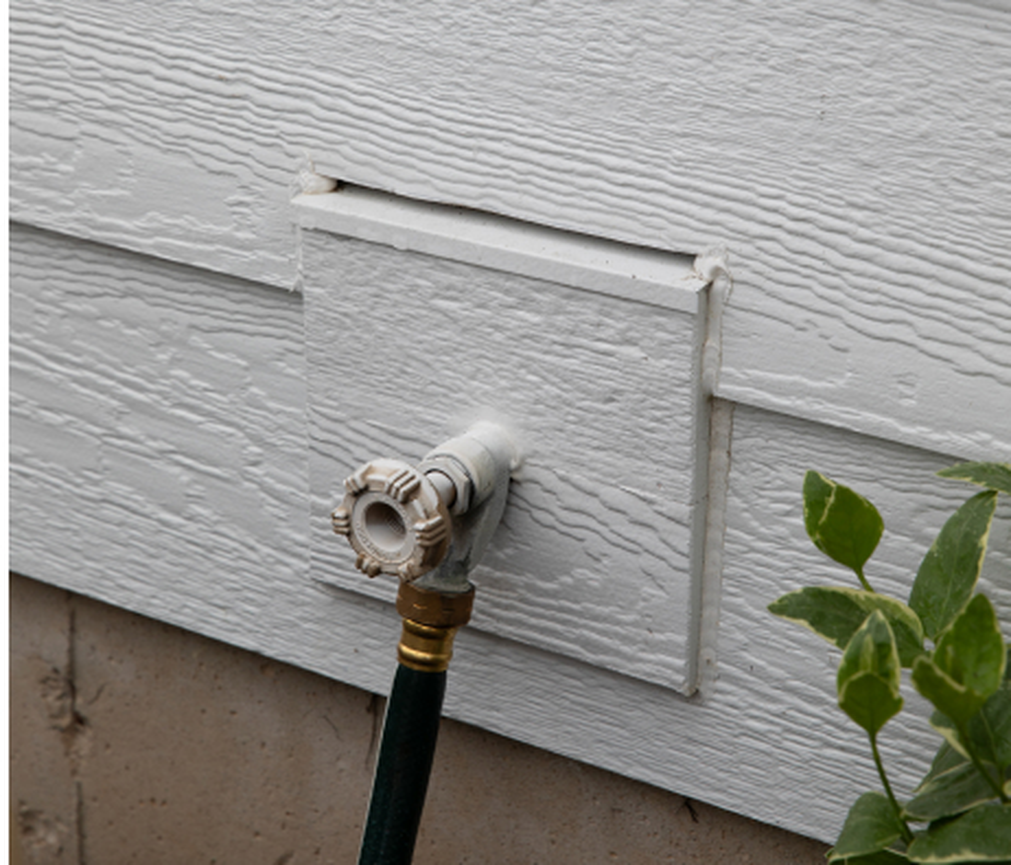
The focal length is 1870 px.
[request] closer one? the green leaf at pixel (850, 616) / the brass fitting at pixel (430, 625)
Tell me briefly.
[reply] Closer: the green leaf
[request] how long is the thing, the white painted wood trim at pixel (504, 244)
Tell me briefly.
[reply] Looks like 18.9 cm.
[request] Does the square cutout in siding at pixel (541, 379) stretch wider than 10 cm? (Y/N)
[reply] Y
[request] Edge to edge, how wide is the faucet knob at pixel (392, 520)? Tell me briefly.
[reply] Probably around 5.3 cm.
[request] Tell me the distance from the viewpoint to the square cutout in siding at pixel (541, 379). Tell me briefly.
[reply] Looks like 86.4 cm.
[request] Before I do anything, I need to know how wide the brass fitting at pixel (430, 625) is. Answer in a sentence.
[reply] It's about 2.9 cm across.
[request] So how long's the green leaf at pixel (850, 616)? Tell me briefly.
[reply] About 5.8 cm.
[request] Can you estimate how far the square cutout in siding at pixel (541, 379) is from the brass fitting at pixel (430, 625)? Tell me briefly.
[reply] Around 12.4 cm, point to point.
